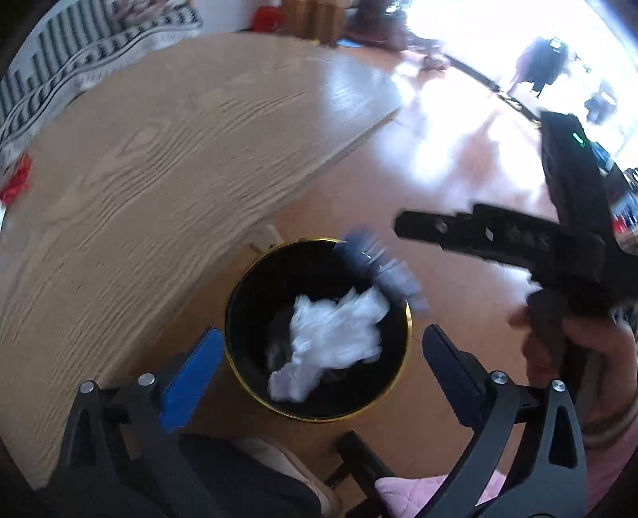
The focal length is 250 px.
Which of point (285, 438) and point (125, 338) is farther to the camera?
point (285, 438)

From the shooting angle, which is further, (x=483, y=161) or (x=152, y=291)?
(x=483, y=161)

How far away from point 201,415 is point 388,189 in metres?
0.916

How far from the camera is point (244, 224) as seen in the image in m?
0.129

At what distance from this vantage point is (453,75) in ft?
5.851

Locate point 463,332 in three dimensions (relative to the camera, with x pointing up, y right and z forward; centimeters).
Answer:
(-23.5, 45.2, 64.9)

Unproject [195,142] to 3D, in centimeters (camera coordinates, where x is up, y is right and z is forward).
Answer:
(8.8, -9.4, 15.4)

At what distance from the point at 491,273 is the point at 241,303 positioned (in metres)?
0.875

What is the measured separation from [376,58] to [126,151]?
218.2 cm

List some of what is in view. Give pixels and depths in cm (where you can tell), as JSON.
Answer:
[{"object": "bin", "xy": [255, 302]}, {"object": "bench", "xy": [159, 159], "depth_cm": 14.4}]

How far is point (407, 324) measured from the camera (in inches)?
12.87

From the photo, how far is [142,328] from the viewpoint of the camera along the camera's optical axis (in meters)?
0.097

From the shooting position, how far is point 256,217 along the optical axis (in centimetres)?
13.2

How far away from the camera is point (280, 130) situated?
168 millimetres

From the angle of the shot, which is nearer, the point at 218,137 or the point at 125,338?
the point at 125,338

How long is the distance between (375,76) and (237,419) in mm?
703

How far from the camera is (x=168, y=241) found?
11.9cm

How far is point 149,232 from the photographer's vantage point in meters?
0.119
